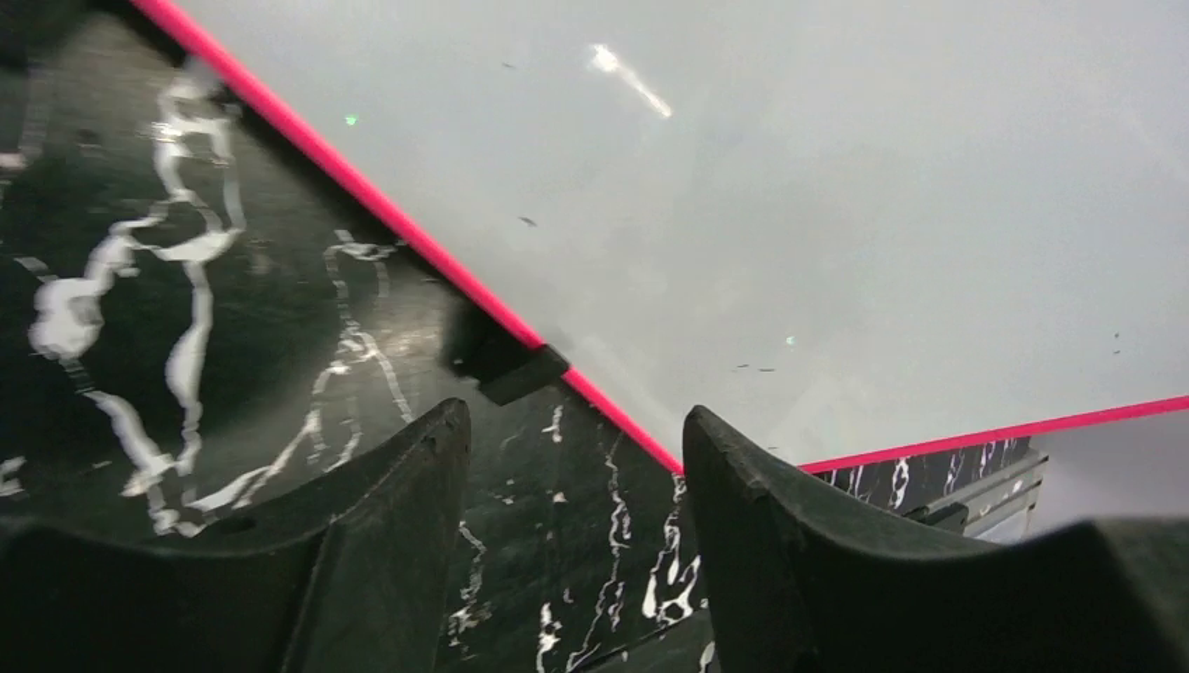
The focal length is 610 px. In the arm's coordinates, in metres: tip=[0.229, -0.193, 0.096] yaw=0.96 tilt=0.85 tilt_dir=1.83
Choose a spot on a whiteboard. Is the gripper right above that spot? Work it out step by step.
Whiteboard: at (942, 276)
Spot straight below the gripper: (440, 343)
Gap right in the picture ≈ 0.114 m
Gap up in the picture ≈ 0.027 m
Picture right, in the arm's axes = (cos(yaw), sin(yaw)) = (cos(0.96), sin(0.96)) = (0.574, 0.819)
Picture up, in the arm's axes = (-sin(yaw), cos(yaw)) = (-0.819, 0.574)
Move = gap right · picture right + gap up · picture up = 0.114 · (0.574, 0.819) + 0.027 · (-0.819, 0.574) = (0.043, 0.109) m
New position = tip + move = (0.229, -0.193) + (0.043, 0.109) = (0.272, -0.084) m
Length of the move = √(0.043² + 0.109²) = 0.117 m
Lined up (within 0.02 m)? 0.117 ≥ 0.02, so no
